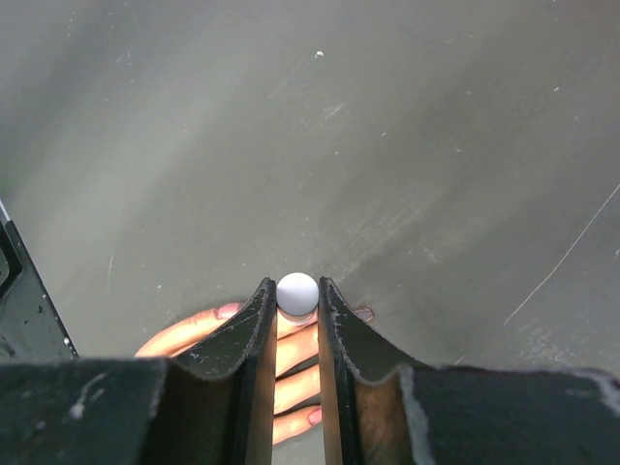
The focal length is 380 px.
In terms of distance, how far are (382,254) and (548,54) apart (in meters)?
0.121

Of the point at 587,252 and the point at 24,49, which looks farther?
the point at 24,49

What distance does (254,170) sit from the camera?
235mm

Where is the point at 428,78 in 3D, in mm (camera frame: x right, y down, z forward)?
(61, -81, 194)

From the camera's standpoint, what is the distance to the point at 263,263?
230 mm

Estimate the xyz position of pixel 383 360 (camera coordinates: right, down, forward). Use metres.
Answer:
(0.014, 0.025, 0.075)

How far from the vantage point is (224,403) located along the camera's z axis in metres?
0.048

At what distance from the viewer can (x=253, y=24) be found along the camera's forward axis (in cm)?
23.8

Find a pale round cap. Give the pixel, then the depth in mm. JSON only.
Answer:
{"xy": [297, 294], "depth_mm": 133}

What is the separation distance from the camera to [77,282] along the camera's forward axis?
29.8 centimetres

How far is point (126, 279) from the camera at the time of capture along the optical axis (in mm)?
277

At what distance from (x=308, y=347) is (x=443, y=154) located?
121mm

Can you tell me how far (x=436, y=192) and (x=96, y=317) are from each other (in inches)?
10.30

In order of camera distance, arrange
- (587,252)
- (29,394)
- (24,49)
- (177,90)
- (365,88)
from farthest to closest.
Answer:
(24,49) → (177,90) → (365,88) → (587,252) → (29,394)

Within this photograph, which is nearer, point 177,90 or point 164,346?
point 164,346

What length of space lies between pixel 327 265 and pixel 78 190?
21.9 centimetres

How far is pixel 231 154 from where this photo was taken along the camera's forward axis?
242 millimetres

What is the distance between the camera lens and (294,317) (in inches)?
5.16
